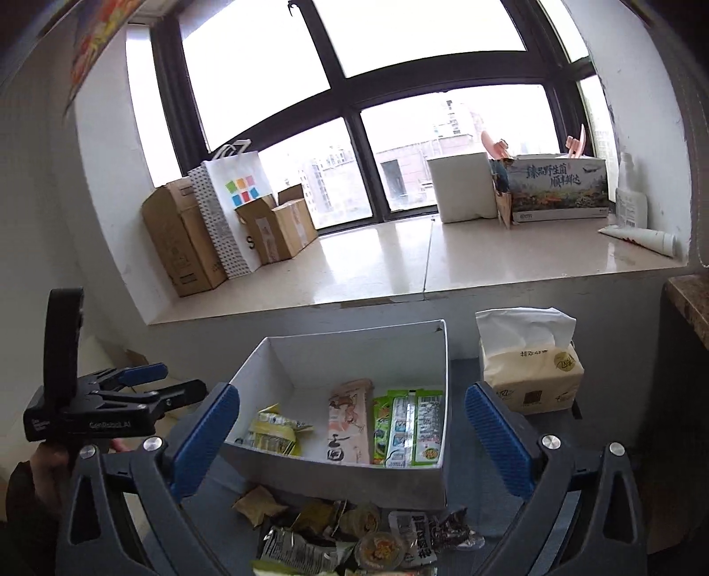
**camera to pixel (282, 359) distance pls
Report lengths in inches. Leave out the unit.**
18.0

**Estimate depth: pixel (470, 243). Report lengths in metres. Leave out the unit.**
0.515

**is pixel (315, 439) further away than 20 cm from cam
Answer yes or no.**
Yes.

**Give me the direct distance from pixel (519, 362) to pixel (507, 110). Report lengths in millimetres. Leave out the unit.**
829

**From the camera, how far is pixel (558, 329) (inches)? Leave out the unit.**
9.7

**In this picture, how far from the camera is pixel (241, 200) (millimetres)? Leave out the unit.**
815

